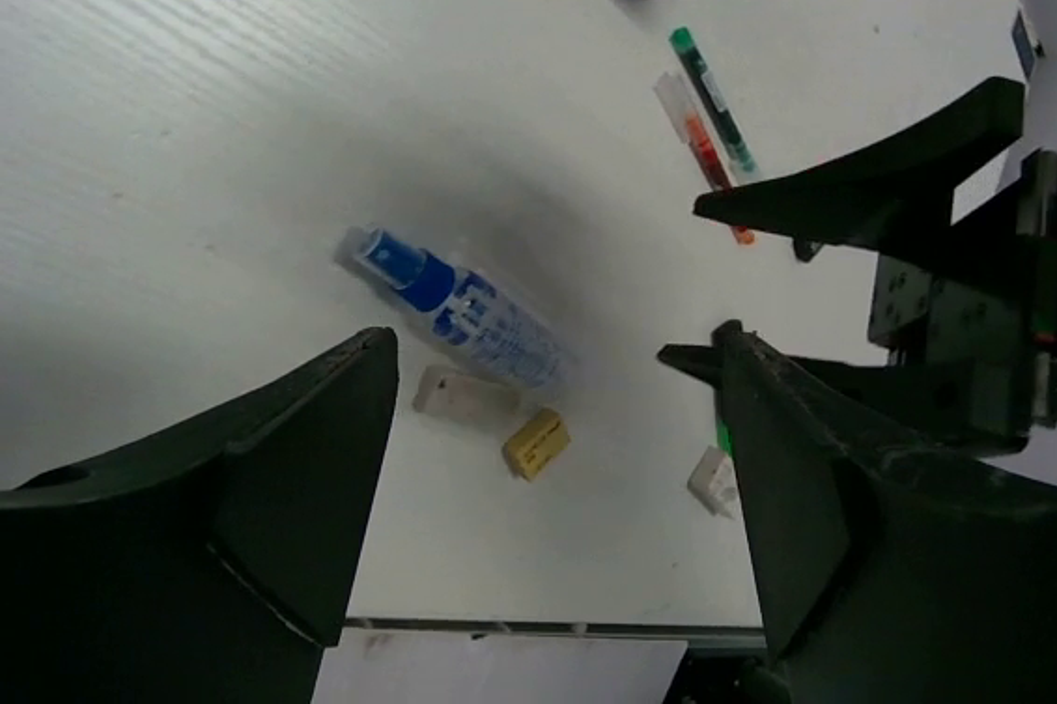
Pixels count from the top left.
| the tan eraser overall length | 3.8 cm |
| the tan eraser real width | 2.6 cm |
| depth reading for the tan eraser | 38.1 cm |
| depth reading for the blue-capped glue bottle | 31.8 cm |
